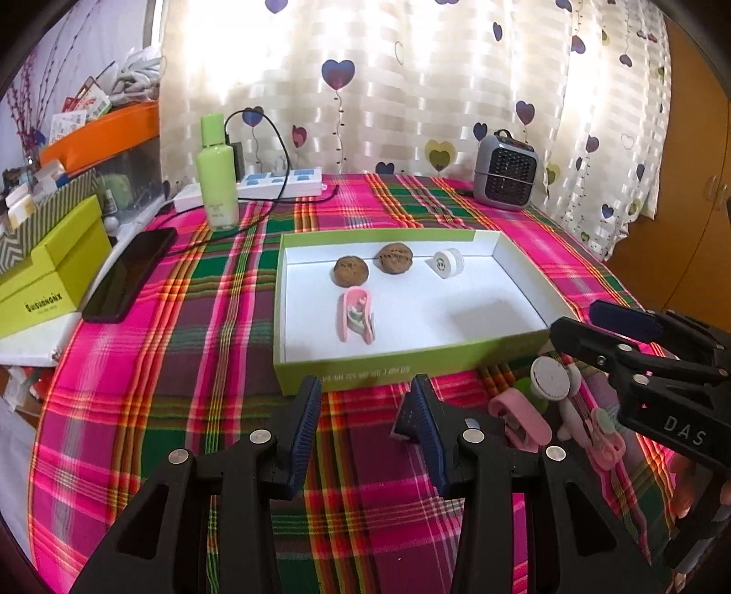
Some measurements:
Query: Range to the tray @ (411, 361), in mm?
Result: 167 mm
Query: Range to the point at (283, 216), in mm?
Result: 349 mm
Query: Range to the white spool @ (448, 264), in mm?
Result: 253 mm
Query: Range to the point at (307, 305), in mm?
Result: 228 mm
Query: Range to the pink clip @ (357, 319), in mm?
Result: 211 mm
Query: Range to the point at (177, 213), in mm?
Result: 370 mm
